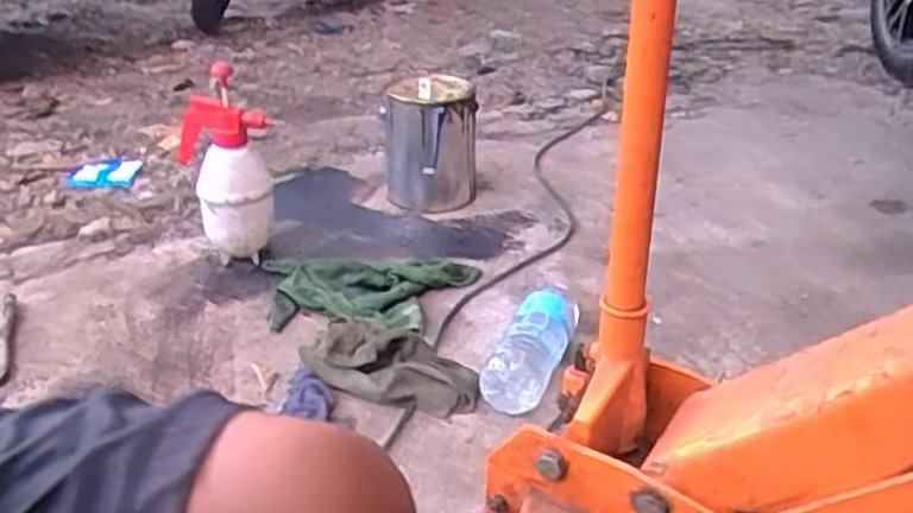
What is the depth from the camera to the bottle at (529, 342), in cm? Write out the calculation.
Edges: (560, 288), (498, 410)
True size across the view ≈ 17.7 cm
Apparent size = √((560 - 498)² + (410 - 288)²) = 137 px
Focal length ≈ 850 px
Depth = focal length × true size / apparent size = 850 × 17.7 / 137 = 109.8 cm
